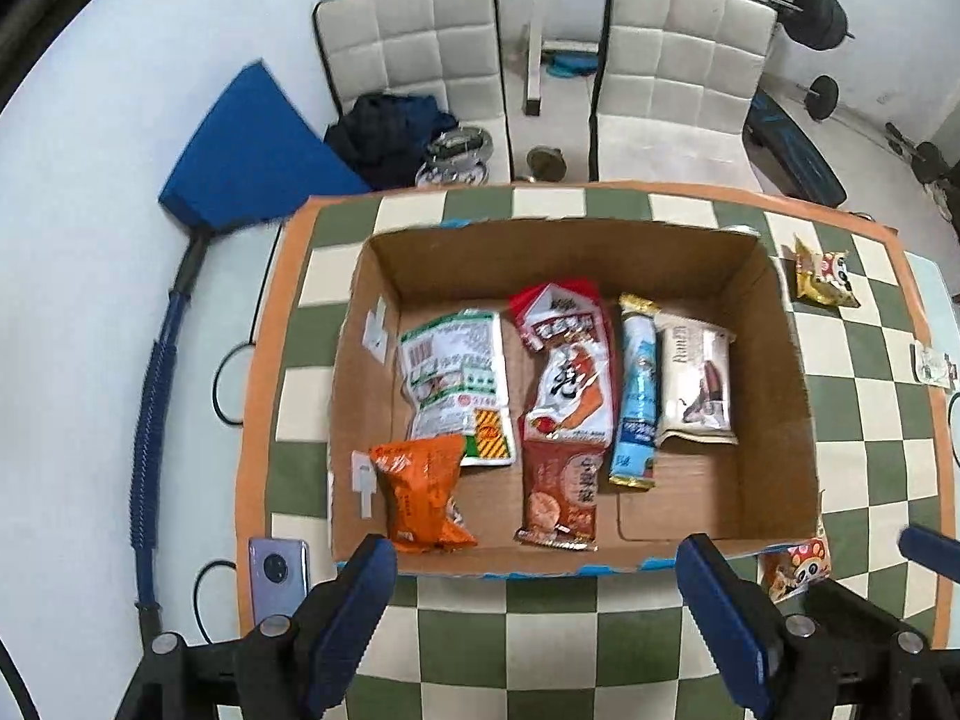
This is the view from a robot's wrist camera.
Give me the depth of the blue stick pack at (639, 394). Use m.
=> around 0.349 m
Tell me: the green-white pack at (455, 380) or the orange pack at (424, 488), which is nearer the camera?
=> the orange pack
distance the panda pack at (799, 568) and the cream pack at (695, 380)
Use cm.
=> around 19.7 cm
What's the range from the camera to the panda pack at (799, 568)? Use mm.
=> around 314 mm
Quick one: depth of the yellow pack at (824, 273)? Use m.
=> around 0.383 m
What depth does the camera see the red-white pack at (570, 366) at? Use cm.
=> around 36.7 cm
